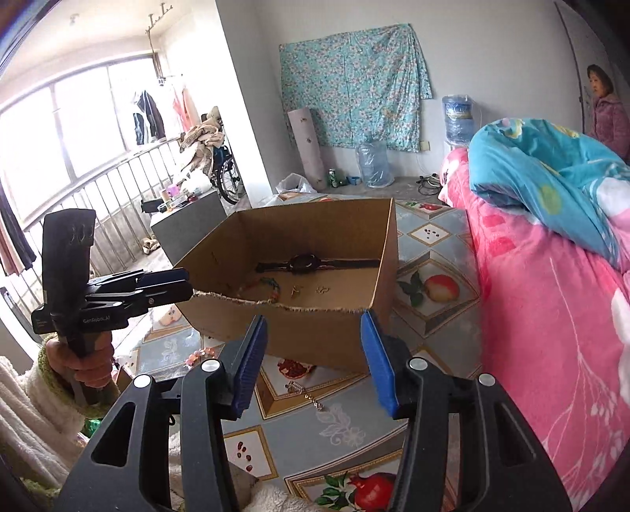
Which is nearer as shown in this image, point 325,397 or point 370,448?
point 370,448

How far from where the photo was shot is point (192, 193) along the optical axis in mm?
1573

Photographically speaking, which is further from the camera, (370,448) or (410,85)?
(410,85)

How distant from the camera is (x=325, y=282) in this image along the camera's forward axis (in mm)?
390

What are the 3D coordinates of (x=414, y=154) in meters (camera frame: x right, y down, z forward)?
(0.910, -0.931, 1.858)

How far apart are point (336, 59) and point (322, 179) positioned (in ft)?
3.812

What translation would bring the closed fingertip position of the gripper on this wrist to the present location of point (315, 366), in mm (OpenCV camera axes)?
(3, 90, 141)

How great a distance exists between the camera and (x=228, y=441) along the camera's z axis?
20.3cm

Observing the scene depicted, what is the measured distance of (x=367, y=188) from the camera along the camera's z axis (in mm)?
2011

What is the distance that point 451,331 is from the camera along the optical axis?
0.254 m

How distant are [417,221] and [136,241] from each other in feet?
8.835

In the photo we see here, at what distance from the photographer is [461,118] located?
4.330 ft

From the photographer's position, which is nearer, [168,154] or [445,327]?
[445,327]

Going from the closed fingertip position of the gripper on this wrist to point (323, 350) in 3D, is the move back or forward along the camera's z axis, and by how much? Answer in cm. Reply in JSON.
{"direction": "forward", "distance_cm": 11.1}

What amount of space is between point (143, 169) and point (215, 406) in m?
2.897

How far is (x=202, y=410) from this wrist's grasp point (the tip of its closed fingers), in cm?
8.3

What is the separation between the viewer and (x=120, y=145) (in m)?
1.759

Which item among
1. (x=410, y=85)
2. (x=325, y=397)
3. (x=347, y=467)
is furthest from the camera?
(x=410, y=85)

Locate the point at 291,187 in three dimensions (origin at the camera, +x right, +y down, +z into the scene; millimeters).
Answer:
(-177, -629, 2017)

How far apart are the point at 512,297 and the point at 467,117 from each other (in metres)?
1.798

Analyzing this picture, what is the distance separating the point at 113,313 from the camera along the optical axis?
0.133 metres

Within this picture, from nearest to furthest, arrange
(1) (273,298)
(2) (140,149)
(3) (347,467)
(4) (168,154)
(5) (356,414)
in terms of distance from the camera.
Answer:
(3) (347,467), (5) (356,414), (1) (273,298), (2) (140,149), (4) (168,154)

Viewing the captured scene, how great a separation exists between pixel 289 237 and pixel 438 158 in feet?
6.411

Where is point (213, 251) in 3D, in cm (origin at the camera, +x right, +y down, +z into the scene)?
(-17.1, -1.6, 39.8)

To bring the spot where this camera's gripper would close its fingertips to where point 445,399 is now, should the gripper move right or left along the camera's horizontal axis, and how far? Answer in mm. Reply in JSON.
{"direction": "right", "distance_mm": 39}

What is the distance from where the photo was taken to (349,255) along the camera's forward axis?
0.419 metres

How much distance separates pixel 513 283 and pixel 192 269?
0.475m
